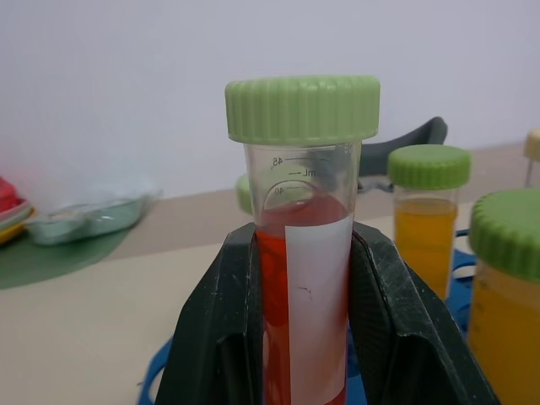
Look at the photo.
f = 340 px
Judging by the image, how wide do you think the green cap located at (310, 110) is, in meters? 0.013 meters
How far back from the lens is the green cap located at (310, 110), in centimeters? 6.2 centimeters
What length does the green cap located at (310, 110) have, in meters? 0.032 meters
